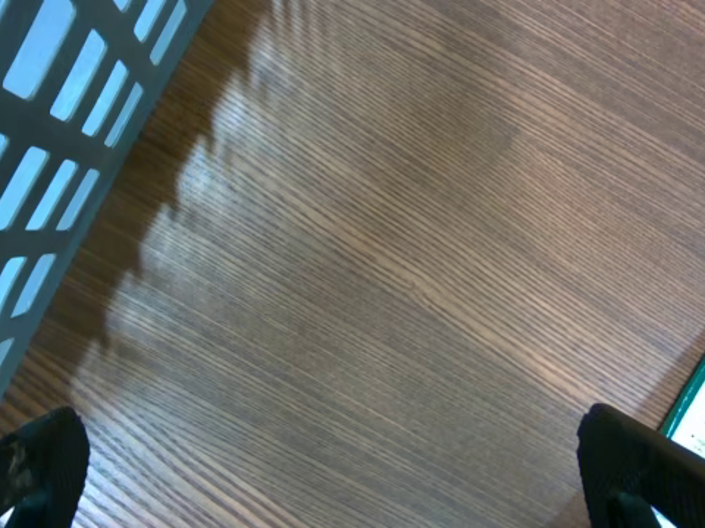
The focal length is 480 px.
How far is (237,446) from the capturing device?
0.779 feet

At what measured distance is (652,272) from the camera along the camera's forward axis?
0.248m

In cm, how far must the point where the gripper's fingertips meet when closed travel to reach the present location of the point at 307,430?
15.4

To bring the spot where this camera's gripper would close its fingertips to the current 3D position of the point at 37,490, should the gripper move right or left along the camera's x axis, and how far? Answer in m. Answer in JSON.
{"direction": "left", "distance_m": 0.048}

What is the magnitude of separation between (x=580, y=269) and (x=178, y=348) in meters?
0.208

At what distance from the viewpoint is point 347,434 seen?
240mm

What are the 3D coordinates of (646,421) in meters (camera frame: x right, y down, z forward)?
(0.151, 0.081, 0.248)

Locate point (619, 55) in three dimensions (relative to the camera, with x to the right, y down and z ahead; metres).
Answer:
(0.136, -0.107, 0.247)

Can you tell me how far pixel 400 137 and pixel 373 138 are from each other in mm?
13

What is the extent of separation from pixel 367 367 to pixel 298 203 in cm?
9.0

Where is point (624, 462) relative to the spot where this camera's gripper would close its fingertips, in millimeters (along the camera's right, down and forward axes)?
(47, -3, -20)

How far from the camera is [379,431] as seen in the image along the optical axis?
9.49 inches

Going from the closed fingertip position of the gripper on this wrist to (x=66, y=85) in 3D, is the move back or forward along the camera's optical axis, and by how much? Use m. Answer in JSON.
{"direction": "forward", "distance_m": 0.063}

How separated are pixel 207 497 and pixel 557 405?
18.3cm

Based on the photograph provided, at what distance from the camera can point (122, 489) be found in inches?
9.22

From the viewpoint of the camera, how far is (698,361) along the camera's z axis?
9.80 inches

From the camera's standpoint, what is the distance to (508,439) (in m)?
0.244

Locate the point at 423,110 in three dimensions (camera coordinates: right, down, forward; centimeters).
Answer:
(3.6, -7.8, 24.2)

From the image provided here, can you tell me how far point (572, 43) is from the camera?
0.246 meters

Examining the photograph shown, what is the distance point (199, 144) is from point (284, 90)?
0.051 metres

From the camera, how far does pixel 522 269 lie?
0.245 metres

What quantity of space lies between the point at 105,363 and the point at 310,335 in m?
0.104
